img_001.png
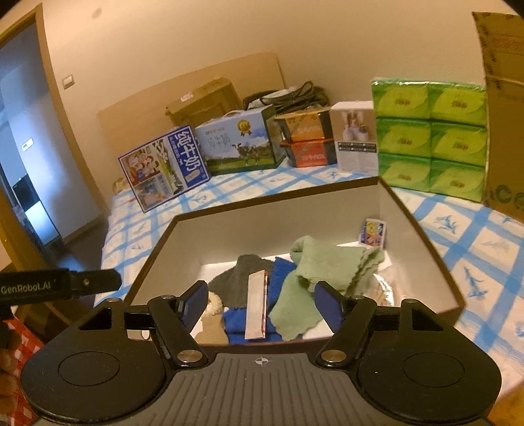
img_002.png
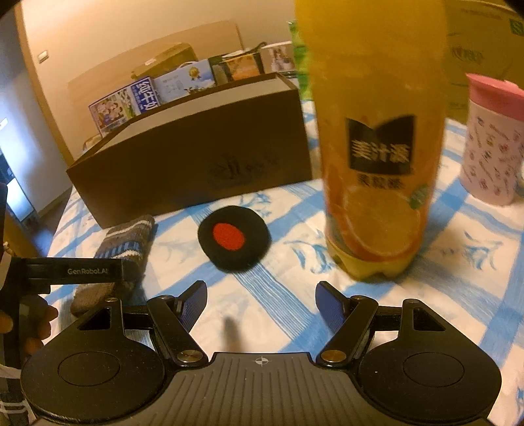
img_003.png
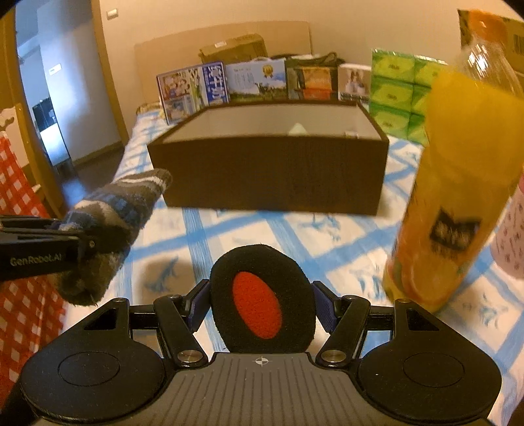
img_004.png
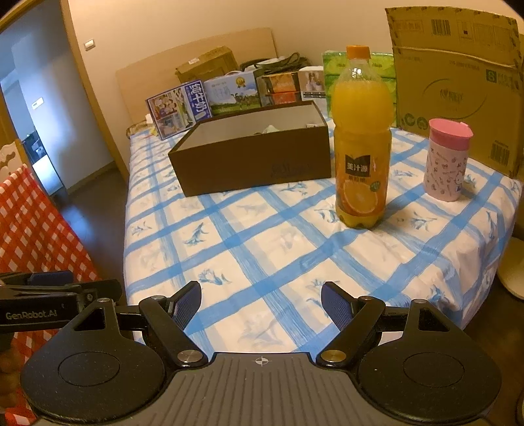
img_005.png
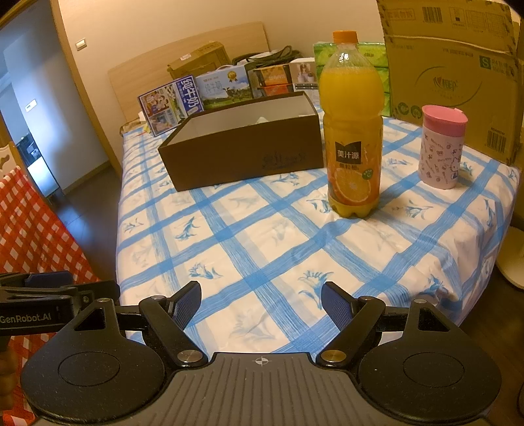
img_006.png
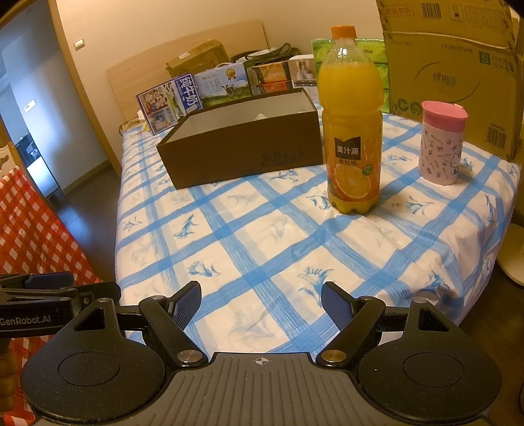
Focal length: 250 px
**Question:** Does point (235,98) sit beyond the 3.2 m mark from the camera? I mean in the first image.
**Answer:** No

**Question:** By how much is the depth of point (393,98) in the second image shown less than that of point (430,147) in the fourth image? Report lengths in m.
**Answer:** 0.261

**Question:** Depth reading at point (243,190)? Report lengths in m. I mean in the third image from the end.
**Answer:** 0.526

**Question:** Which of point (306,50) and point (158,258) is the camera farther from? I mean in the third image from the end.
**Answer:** point (306,50)

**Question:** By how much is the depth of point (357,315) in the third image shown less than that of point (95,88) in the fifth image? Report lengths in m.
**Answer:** 1.231

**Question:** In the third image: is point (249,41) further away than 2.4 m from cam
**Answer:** No

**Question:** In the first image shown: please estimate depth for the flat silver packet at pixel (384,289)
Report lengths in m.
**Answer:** 0.273

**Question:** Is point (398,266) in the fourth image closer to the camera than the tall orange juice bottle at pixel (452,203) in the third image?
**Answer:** No

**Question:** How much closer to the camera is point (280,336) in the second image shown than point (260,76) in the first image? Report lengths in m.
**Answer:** 1.383

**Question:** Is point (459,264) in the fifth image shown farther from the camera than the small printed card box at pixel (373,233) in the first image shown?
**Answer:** No

